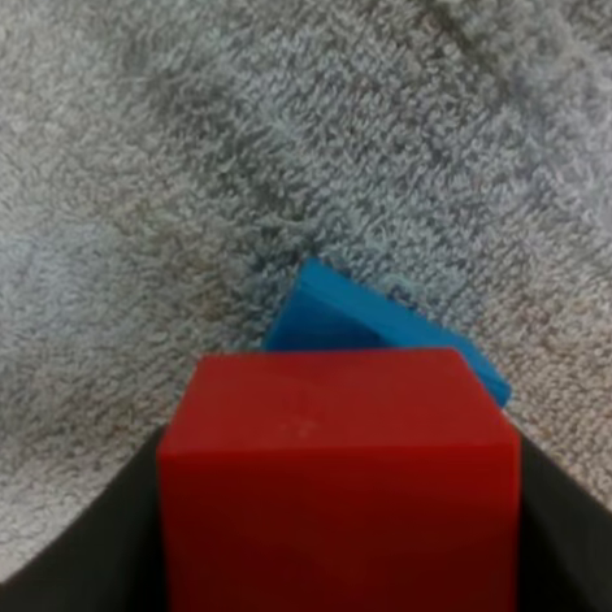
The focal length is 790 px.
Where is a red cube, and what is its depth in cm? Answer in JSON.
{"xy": [334, 481], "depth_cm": 9.4}
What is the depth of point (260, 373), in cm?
12.2
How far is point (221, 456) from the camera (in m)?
0.094
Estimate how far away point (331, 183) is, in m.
0.161
